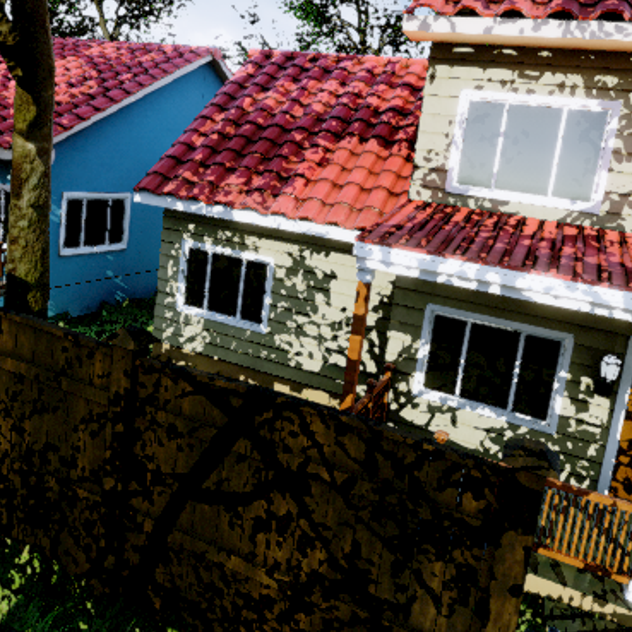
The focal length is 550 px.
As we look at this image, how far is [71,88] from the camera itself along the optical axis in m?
13.1

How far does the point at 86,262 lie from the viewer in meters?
13.1

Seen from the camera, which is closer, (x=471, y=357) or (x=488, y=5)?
(x=488, y=5)

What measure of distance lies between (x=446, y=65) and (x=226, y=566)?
6370 mm

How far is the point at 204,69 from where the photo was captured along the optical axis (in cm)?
1496

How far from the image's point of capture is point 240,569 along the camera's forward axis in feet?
16.1

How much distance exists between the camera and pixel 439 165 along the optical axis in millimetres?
7331

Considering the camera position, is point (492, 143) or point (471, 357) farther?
point (471, 357)

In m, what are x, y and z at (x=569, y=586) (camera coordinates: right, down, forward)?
(2.58, 2.69, 5.77)

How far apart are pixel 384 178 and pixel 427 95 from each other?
6.03 ft

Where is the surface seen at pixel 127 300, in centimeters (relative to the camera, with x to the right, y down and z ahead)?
(-487, -51, 1471)

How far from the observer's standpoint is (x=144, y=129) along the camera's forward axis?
13.6 metres

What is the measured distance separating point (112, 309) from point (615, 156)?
463 inches

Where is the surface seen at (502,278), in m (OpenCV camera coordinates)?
(1.87, -0.40, 5.36)

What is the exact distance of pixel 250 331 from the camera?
10.3 m

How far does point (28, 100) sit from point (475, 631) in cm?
737

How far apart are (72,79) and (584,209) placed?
1231 cm

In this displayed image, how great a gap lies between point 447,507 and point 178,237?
7.95 m

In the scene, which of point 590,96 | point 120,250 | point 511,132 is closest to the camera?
point 590,96

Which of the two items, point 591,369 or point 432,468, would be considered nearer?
point 432,468

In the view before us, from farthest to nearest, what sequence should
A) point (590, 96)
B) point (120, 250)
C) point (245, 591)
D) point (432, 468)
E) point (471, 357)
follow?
point (120, 250) → point (471, 357) → point (590, 96) → point (245, 591) → point (432, 468)

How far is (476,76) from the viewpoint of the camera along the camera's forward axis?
687 cm

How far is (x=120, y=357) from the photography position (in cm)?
497
